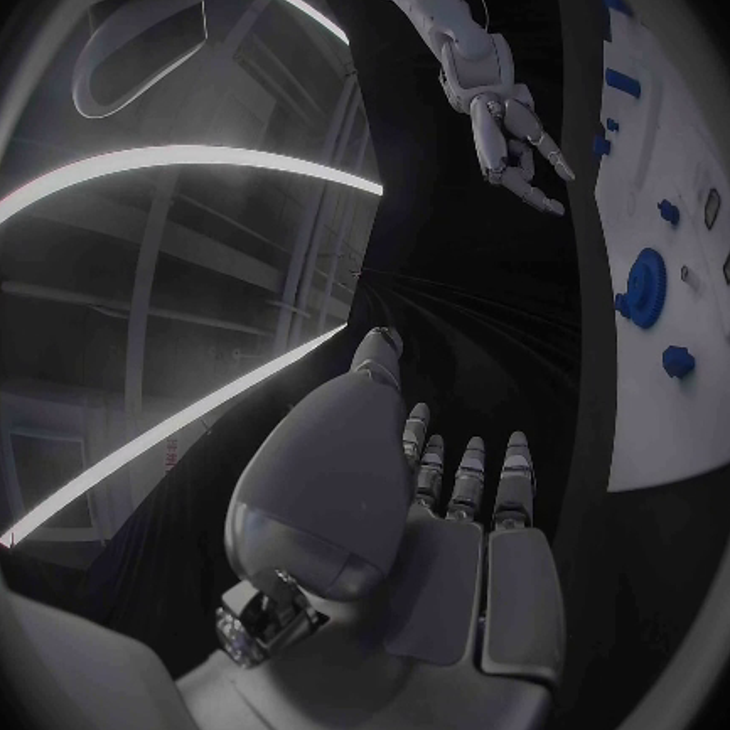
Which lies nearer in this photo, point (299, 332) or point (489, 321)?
point (489, 321)

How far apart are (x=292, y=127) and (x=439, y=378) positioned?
2.81 meters

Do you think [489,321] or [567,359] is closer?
[567,359]

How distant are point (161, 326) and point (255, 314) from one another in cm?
104.5

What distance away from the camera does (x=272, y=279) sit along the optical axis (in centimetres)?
231.2

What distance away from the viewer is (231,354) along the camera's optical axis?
2334 millimetres

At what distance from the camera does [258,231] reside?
221.9cm

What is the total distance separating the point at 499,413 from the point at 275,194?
2728 millimetres

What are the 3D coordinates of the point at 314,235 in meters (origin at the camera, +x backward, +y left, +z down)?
(-2.698, 0.633, -1.303)

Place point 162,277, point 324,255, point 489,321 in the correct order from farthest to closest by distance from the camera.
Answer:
point 324,255 → point 162,277 → point 489,321

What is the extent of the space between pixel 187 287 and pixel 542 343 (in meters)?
2.54

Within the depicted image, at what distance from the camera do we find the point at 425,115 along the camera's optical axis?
951 mm

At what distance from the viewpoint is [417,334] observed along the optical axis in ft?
3.21

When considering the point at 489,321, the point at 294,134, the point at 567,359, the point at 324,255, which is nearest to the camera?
the point at 567,359

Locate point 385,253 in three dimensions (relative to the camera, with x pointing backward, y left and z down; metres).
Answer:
(-1.375, -0.126, -0.553)

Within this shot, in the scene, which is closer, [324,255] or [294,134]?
[294,134]

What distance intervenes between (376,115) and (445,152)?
1.597ft

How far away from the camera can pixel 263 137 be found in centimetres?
183.1

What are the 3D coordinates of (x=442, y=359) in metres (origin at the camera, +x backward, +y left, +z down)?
(-0.846, -0.292, -0.015)

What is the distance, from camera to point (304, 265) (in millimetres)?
2684

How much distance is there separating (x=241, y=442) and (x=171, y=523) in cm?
36.0

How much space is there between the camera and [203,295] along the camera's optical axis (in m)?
1.86

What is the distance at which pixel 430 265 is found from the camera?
1162 mm
